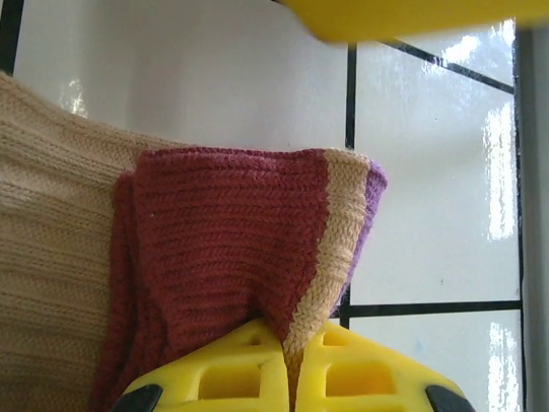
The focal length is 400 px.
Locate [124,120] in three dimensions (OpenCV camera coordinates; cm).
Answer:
(-3.9, -2.2, 10.3)

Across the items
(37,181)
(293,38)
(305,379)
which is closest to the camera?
(305,379)

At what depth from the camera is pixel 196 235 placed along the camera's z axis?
84 mm

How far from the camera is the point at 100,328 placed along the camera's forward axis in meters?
0.09

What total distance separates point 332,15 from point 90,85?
7.8cm

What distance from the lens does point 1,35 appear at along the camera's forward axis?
9.2 cm

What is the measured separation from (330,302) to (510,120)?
0.514ft

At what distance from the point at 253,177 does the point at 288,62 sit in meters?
0.06

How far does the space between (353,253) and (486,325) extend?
0.12 meters

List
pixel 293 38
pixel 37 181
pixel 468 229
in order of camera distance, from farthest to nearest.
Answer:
pixel 468 229
pixel 293 38
pixel 37 181

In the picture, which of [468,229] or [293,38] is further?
[468,229]

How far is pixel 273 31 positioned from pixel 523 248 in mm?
147

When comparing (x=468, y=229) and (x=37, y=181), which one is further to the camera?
(x=468, y=229)

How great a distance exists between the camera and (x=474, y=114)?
0.567 feet

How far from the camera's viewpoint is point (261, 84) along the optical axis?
0.405ft

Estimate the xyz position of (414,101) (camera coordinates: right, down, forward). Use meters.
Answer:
(0.055, -0.041, 0.156)

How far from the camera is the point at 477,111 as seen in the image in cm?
17.4

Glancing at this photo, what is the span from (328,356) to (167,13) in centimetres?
9.8

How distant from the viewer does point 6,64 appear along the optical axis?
0.301ft

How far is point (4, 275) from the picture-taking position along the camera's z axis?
8.5 cm

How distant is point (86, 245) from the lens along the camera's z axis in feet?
0.30

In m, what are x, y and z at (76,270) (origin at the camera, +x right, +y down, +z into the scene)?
(-0.044, 0.014, 0.091)

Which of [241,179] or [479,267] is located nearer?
[241,179]
